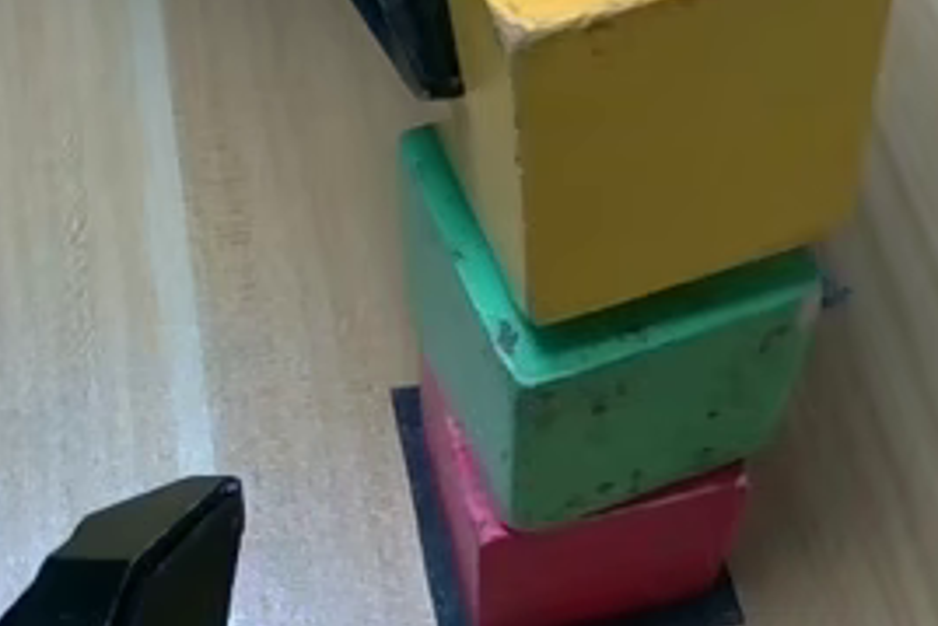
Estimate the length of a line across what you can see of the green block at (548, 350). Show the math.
Real size: about 5.5 cm
Edge pixels: (407, 303), (775, 427)
Apparent size = sqrt((775 - 407)^2 + (427 - 303)^2) = 388 px
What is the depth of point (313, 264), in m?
0.26
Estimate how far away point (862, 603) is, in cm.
23.3
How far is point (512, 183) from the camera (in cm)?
14.3
